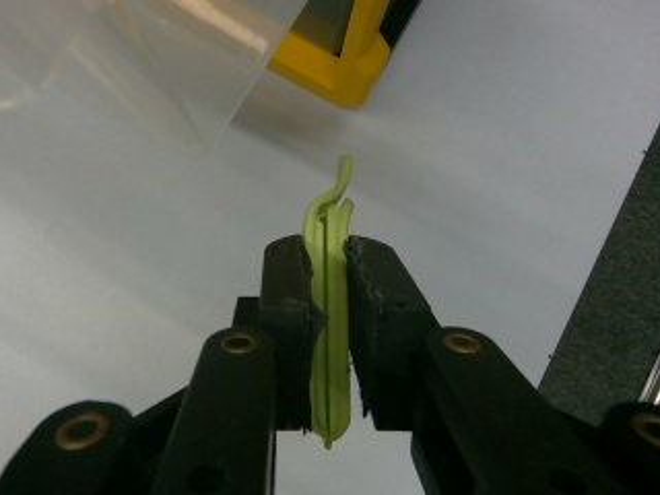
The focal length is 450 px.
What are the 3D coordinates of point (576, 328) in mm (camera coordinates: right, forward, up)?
(470, 904, -156)

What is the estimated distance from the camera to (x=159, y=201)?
0.744 feet

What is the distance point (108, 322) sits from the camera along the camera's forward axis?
0.217m

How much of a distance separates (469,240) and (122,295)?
182 millimetres

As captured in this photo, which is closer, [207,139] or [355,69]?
[355,69]

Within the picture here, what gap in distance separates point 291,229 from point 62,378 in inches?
5.40

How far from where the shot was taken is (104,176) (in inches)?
8.85

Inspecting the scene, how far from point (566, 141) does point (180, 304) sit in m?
0.225

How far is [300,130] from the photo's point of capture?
0.240 m

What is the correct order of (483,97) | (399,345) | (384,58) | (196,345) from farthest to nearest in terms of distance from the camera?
1. (483,97)
2. (196,345)
3. (384,58)
4. (399,345)

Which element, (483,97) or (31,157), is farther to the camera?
(483,97)

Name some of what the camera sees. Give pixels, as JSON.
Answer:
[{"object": "thin green clip", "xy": [328, 310]}]

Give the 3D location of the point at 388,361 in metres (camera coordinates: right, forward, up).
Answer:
(0.009, 0.074, -0.019)

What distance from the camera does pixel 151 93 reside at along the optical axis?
0.762ft

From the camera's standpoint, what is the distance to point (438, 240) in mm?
242

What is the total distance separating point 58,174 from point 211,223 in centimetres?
8.5

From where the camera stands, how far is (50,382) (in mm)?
210

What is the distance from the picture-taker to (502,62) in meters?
0.257
